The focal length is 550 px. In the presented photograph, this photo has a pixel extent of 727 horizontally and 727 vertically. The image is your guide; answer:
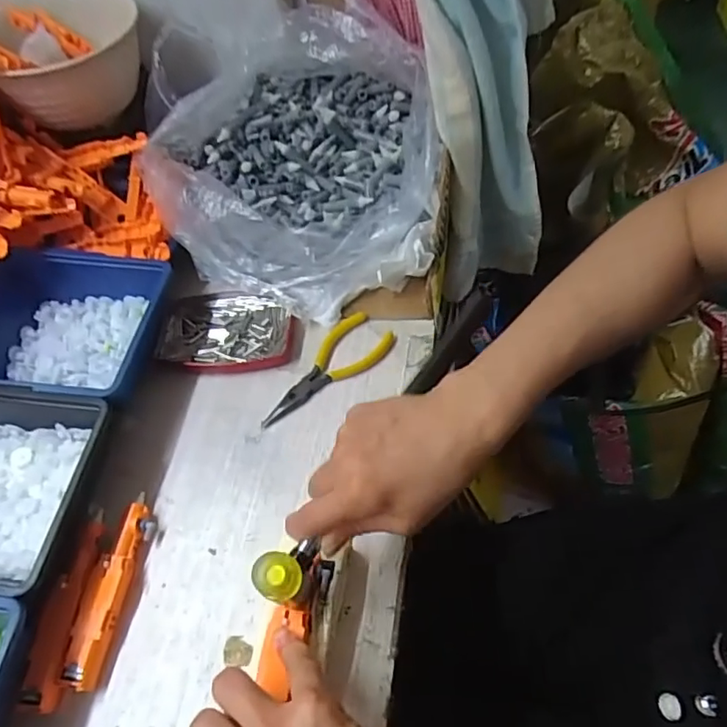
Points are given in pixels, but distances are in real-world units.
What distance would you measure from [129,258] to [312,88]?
26.1 centimetres

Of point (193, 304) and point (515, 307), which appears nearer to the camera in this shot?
point (193, 304)

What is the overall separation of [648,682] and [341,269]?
37.4 centimetres

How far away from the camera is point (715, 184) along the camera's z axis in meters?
0.330

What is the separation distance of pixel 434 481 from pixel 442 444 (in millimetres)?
20

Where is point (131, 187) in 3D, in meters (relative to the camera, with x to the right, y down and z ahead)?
(-0.228, -0.170, 0.548)

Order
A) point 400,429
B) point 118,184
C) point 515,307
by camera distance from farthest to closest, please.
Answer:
point 515,307, point 118,184, point 400,429

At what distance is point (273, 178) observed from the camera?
564 millimetres

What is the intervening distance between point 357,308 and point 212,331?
0.440 feet

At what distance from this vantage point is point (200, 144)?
1.869 ft

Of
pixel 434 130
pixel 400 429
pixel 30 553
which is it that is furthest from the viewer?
pixel 434 130

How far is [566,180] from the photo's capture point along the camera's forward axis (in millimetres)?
802

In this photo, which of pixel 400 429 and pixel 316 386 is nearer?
pixel 400 429

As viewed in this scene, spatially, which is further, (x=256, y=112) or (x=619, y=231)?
(x=256, y=112)

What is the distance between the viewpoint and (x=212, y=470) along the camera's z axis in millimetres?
424

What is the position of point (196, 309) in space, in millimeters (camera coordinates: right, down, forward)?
(-157, -50, 518)

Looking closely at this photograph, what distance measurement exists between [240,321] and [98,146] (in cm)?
23.3

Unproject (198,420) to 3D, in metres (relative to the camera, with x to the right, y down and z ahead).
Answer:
(-0.138, 0.049, 0.455)

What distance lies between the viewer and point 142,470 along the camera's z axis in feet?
1.434

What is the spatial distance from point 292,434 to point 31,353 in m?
0.261

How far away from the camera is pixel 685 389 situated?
777 millimetres

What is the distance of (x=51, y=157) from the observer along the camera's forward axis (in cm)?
53.5

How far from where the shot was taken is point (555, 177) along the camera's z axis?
31.50 inches
